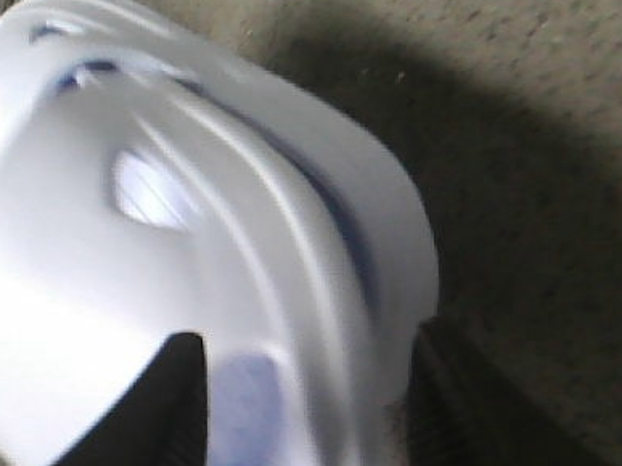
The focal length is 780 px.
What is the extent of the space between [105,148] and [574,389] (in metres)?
0.129

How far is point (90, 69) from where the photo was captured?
21.1 centimetres

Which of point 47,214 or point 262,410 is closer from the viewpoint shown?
point 262,410

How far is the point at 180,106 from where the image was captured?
0.184m

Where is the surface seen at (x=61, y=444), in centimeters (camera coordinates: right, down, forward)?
(-6.0, 5.0, 19.4)

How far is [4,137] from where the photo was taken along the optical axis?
0.229 metres

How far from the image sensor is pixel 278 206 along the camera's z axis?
0.496ft

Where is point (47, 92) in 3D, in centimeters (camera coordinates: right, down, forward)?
(-7.3, -3.9, 21.7)

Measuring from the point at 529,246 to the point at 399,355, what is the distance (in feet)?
0.211

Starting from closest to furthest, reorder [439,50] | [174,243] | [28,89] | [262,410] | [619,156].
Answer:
[262,410] < [174,243] < [619,156] < [28,89] < [439,50]

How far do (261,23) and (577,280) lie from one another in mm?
241

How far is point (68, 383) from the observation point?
0.193m

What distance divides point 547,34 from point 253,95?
0.306 ft

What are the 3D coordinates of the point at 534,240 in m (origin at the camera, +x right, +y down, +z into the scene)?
(0.060, 0.002, 0.213)

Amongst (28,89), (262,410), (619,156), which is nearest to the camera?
(262,410)

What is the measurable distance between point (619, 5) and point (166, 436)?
0.169 meters

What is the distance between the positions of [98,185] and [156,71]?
0.033 metres

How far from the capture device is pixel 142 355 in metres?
0.173

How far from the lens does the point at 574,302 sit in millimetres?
199

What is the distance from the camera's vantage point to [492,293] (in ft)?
0.730

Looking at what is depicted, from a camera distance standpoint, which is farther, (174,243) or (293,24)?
(293,24)

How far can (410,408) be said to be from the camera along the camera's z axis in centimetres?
12.0

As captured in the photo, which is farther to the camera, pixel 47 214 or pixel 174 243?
pixel 47 214
